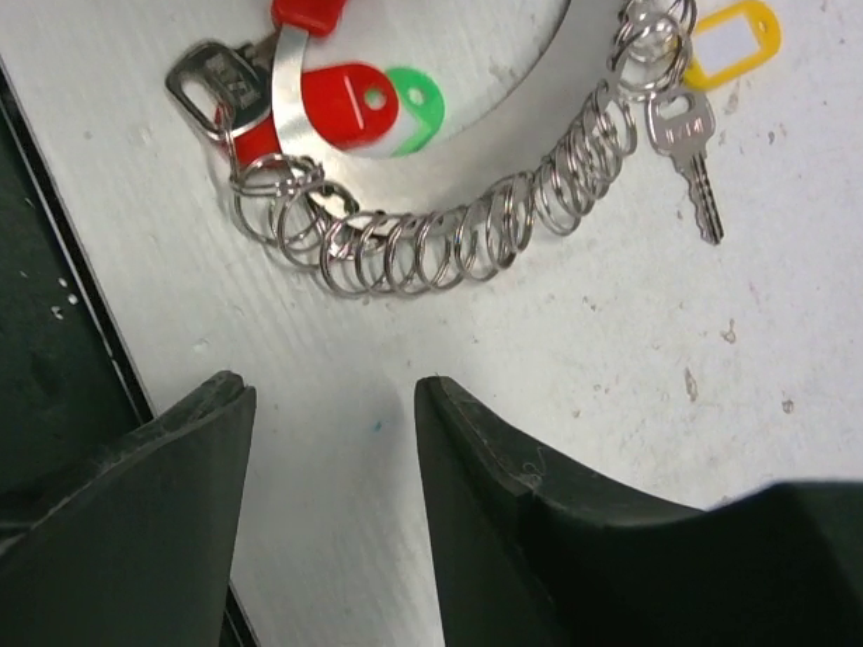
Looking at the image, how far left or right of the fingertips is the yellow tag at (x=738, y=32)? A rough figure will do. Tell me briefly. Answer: 14 cm to the right.
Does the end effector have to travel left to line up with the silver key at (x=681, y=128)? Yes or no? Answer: No.
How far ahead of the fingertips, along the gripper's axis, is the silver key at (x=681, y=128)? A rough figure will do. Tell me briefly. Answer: Roughly 9 cm.
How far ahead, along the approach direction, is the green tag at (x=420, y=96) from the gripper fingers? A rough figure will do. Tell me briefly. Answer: 7 cm along the approach axis.
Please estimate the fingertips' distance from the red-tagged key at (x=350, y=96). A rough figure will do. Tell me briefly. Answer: I estimate 8 cm.
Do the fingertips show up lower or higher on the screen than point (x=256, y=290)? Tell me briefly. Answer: The fingertips are lower in the picture.
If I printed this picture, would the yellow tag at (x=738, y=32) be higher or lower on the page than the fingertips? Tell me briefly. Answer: The yellow tag at (x=738, y=32) is higher in the picture.
